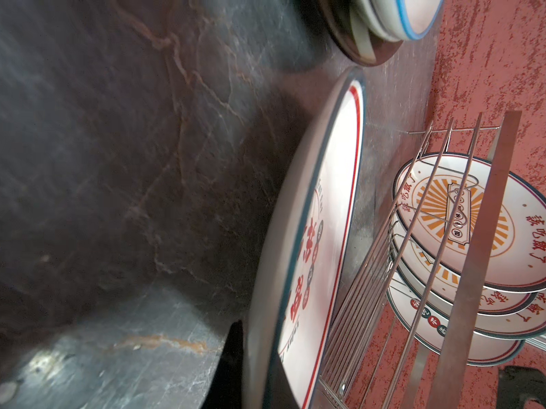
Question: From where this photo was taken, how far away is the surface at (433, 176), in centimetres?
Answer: 32.7 cm

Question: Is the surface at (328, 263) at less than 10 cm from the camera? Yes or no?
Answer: No

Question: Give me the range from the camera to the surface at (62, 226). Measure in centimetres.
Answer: 6.0 cm

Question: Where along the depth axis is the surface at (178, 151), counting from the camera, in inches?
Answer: 3.3 in

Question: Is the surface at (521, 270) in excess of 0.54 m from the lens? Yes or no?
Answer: No

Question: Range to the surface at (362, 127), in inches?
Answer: 6.8 in

